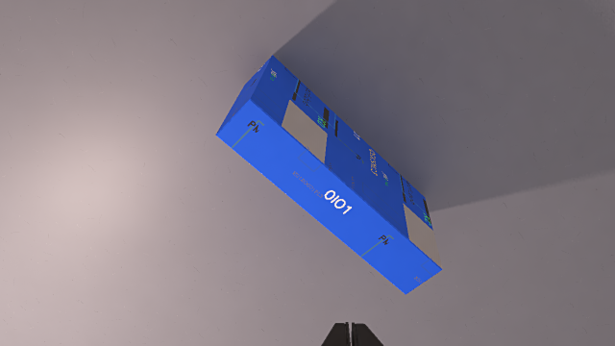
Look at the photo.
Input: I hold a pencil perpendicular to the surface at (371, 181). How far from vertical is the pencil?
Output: 90°
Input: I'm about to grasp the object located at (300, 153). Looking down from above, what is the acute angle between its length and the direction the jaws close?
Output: 43°
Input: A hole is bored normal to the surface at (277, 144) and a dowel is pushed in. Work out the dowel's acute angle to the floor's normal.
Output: 0°
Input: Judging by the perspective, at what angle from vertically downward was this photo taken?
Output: 29°
